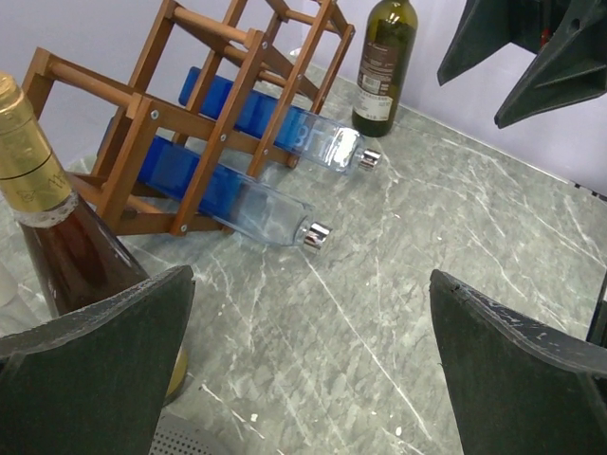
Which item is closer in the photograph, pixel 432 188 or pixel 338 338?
pixel 338 338

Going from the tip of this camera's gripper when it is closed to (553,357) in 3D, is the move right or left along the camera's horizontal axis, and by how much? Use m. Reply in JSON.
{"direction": "right", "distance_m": 0.042}

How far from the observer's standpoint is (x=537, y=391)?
0.07m

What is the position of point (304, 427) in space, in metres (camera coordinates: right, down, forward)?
(0.002, 0.194, 0.395)

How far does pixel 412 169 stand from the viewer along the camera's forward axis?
655mm

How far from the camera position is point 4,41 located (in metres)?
0.49

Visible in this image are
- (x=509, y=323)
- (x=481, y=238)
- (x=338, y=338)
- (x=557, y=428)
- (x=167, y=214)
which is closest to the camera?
(x=557, y=428)

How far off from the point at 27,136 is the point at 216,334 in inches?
12.17

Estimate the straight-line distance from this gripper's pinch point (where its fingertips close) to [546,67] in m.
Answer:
0.26

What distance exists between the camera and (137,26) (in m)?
0.60

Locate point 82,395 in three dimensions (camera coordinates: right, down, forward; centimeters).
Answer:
(-4.5, 3.5, 8.6)

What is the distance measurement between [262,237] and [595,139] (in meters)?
0.58

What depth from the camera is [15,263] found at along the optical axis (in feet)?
1.65

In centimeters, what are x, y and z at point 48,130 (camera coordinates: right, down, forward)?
(-34.7, -13.3, 57.7)

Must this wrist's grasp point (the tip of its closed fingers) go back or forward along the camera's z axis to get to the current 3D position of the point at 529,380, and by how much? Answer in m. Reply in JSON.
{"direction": "back", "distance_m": 0.076}

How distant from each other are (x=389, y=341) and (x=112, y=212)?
312 mm

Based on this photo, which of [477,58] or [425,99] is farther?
[425,99]

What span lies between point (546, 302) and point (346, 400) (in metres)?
0.29

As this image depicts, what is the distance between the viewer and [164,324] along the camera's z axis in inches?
4.96

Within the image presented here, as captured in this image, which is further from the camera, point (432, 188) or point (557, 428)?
point (432, 188)

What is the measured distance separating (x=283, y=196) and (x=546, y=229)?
0.41 m

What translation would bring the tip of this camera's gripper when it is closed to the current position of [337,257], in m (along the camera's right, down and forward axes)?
(0.042, 0.020, 0.383)

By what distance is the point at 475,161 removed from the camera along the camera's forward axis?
68.0 centimetres

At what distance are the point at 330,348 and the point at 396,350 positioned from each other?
0.245 ft

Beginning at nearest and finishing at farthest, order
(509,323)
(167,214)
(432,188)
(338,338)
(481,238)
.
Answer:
(509,323) → (167,214) → (338,338) → (481,238) → (432,188)

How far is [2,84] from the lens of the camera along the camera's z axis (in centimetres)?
17.9

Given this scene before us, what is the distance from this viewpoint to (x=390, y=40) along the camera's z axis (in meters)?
0.58
